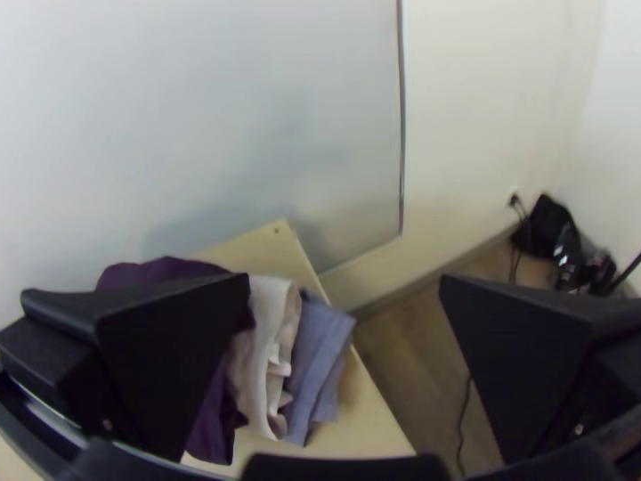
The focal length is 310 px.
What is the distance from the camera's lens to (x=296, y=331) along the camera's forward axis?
0.971 feet

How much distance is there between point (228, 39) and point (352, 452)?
551 millimetres

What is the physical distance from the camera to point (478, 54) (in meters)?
0.509

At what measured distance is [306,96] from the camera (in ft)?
1.570

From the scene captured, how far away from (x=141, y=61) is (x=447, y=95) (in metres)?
0.597

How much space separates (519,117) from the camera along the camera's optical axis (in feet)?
2.307

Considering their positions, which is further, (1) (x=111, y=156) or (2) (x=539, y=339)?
(1) (x=111, y=156)

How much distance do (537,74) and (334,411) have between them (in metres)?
0.920

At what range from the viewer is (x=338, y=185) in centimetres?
65.4

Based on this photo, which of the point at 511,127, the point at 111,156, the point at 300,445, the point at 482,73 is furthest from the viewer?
the point at 511,127

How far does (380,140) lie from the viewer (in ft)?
1.983

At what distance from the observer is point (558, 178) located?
1.108m

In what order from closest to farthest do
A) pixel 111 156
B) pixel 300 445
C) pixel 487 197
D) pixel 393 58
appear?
pixel 300 445 < pixel 111 156 < pixel 393 58 < pixel 487 197

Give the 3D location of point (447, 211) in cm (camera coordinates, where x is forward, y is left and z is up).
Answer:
(89.9, -39.6, 8.5)

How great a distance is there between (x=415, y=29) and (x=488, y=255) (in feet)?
3.952

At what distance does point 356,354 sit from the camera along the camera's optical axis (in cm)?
33.4

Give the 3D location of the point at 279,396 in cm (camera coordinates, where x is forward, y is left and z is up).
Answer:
(25.7, 4.0, -14.6)

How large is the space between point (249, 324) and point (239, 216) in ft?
1.225

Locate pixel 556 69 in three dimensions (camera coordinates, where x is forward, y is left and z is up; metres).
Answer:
(0.604, -0.709, 0.499)

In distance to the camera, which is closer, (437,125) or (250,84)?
(250,84)

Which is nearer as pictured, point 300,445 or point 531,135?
point 300,445

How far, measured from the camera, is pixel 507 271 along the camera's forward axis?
1.275 m

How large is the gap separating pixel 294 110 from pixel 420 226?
0.570 meters
